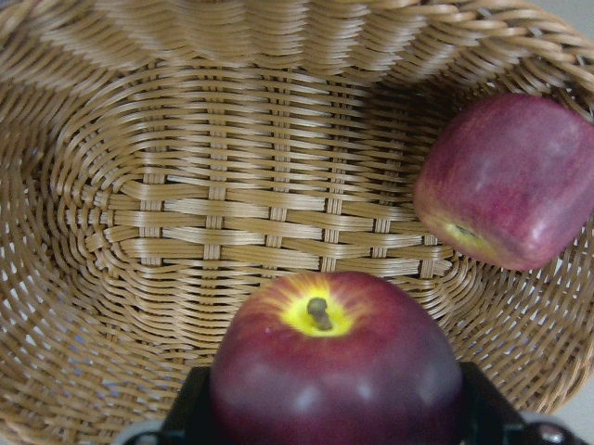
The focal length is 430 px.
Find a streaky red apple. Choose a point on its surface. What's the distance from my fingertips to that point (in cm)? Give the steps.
Where the fingertips would meet: at (330, 379), depth ≈ 16.0 cm
Streaky red apple: at (510, 181), depth ≈ 18.3 cm
Forward = object depth - fingertip depth = 18.3 - 16.0 = 2.3 cm
Right of the fingertips ≈ 7.8 cm
Down from the fingertips ≈ -7.6 cm
Total distance = √(forward² + right² + down²) = √(2.3² + 7.8² + (-7.6)²) = 11.1 cm
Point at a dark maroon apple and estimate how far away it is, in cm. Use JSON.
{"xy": [334, 366], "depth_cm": 12.2}
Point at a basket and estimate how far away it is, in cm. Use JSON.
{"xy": [187, 213], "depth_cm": 23.4}
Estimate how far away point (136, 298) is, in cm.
24.2
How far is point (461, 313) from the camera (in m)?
0.280
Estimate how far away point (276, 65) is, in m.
0.216
